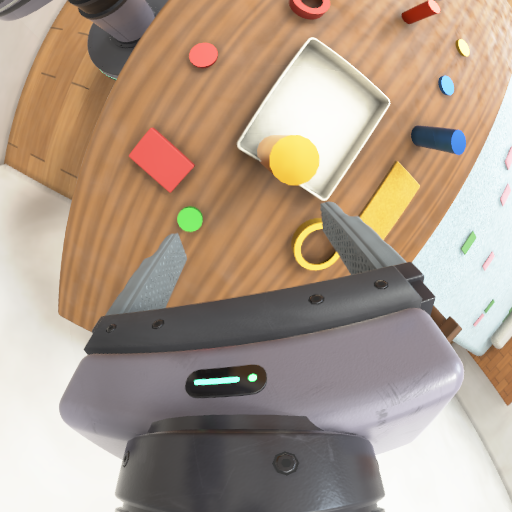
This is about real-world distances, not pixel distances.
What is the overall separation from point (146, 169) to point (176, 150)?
0.048 metres

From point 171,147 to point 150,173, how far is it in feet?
0.147

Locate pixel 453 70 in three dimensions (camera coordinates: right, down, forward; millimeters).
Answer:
(353, -332, 239)

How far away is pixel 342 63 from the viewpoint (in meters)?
0.232

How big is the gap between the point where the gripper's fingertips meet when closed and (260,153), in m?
0.130

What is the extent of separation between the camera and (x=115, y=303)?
109mm

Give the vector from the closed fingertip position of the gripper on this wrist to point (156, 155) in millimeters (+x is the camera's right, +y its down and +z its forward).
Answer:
(-124, -111, 94)

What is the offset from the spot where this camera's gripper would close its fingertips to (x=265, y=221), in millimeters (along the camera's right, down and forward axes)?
(18, -31, 166)

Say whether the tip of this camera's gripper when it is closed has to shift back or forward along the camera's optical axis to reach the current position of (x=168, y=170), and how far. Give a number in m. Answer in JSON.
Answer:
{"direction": "forward", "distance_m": 0.105}

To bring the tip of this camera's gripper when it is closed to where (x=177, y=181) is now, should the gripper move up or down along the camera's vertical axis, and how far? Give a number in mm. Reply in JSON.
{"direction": "up", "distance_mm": 79}

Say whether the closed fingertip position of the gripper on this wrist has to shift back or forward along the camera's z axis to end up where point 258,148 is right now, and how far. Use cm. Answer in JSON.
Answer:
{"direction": "forward", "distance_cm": 10.3}

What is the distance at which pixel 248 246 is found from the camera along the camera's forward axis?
36.7 cm

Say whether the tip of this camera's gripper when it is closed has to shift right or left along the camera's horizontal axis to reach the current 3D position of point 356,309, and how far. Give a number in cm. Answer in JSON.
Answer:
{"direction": "right", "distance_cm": 3.1}

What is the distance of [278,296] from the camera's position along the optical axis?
2.90 inches

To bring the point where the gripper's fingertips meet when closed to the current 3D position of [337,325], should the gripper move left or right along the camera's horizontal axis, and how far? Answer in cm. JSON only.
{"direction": "right", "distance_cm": 2.6}

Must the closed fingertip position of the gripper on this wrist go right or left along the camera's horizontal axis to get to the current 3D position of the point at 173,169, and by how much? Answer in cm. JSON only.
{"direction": "left", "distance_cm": 10.3}

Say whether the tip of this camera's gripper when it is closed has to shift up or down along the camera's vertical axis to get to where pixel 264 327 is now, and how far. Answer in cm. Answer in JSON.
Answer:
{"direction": "down", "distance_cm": 3.8}

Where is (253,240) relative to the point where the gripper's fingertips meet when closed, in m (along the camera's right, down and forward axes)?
(0.000, -0.005, 0.179)

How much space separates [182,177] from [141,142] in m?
0.074

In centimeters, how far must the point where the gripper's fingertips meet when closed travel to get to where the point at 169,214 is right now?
19.3
